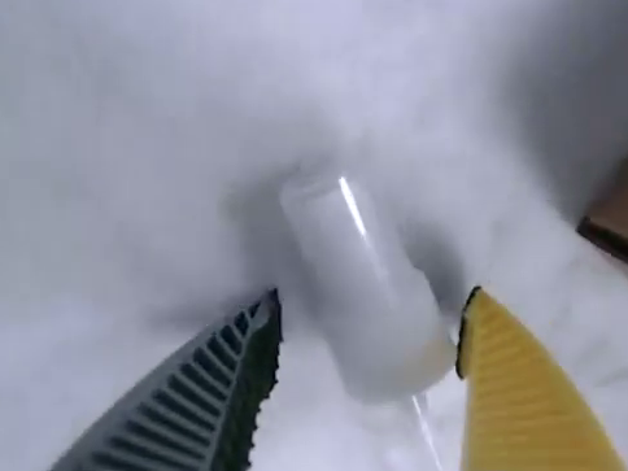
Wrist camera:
(1) Give the depth of the spot at pixel 266,243 relative to the camera. Report lengths in meters. Answer in a sentence.
Solution: From the lens, the spot at pixel 266,243 is about 0.126 m away.
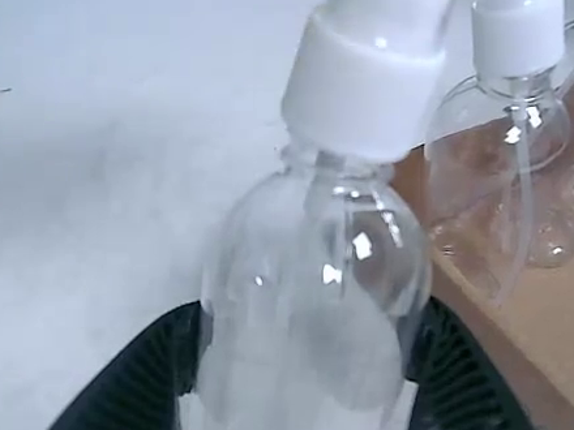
(2) Give the depth of the spot at pixel 461,22 relative to the camera. Report lengths in meters. Answer in a sentence.
Solution: From the lens, the spot at pixel 461,22 is about 0.402 m away.
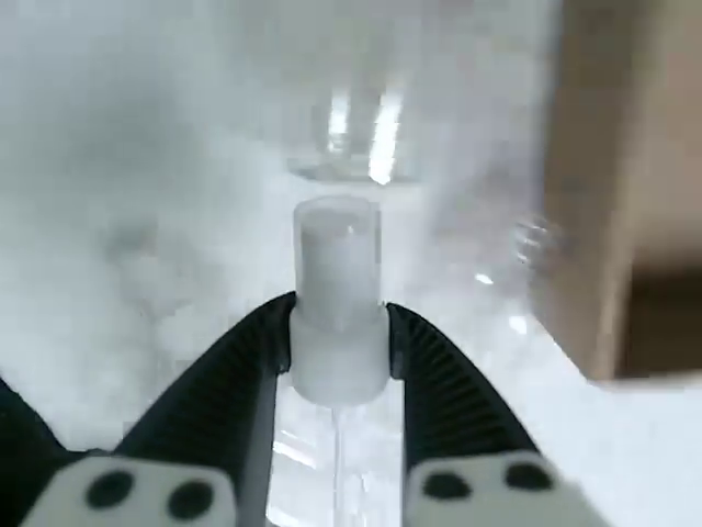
(3) Give the depth of the box wall @ 620,187 relative to the camera. Report lengths in meters. Answer in a sentence.
Solution: From the lens, the box wall @ 620,187 is about 0.141 m away.
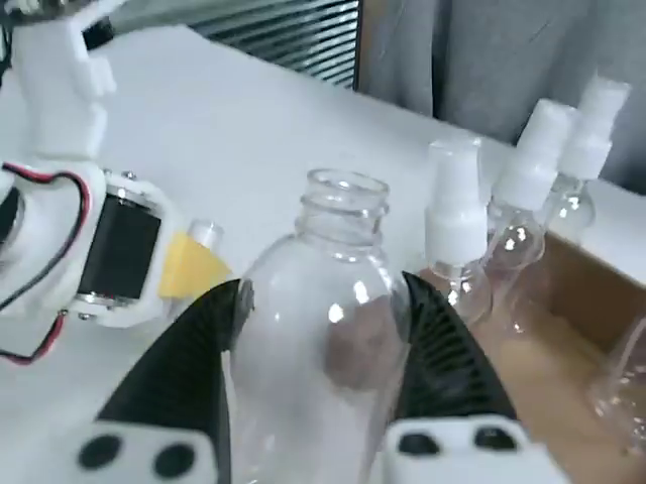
(4) Give the depth of the spot at pixel 570,276 relative to the camera. Report lengths in meters. Answer in a sentence.
Solution: From the lens, the spot at pixel 570,276 is about 0.274 m away.
